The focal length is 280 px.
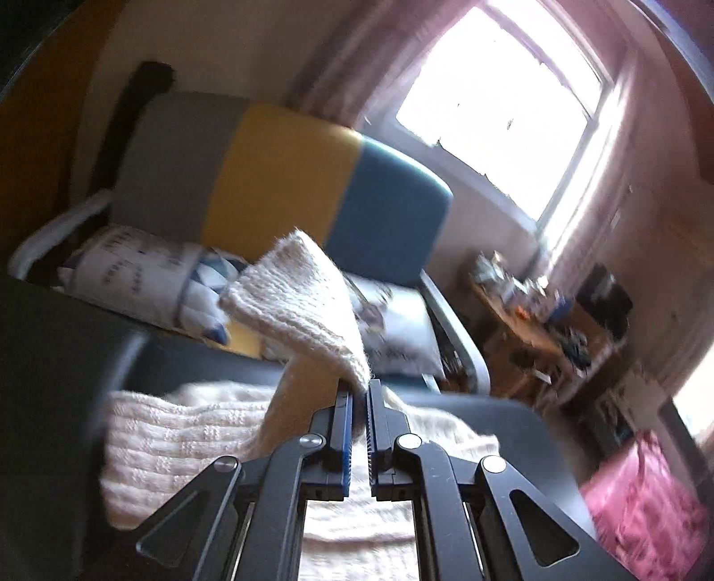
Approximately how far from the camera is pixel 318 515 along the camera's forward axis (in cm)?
22.6

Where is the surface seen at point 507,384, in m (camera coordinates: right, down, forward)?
(0.728, 0.345, 1.138)

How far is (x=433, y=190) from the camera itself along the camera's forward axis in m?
0.842

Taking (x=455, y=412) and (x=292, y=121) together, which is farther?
(x=292, y=121)

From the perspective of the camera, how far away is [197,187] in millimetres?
635

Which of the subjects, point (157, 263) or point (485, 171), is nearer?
point (157, 263)

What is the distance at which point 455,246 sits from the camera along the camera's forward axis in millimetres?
1249

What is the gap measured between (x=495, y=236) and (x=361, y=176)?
88.9 cm

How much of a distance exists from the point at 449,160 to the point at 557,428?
6.695ft

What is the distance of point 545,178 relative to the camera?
3.811 ft

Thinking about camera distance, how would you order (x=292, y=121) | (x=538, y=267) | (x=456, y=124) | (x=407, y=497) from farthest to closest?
(x=538, y=267) > (x=456, y=124) > (x=292, y=121) > (x=407, y=497)

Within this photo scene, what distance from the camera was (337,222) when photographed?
79.3 cm

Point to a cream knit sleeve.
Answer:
[304,309]

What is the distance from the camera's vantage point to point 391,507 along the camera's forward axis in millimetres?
263

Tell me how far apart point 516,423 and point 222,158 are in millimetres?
1040

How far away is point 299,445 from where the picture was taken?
0.241ft

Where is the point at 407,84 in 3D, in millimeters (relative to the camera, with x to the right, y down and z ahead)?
(213, -933, 822)

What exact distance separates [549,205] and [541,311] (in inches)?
25.77

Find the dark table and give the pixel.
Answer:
(58, 358)
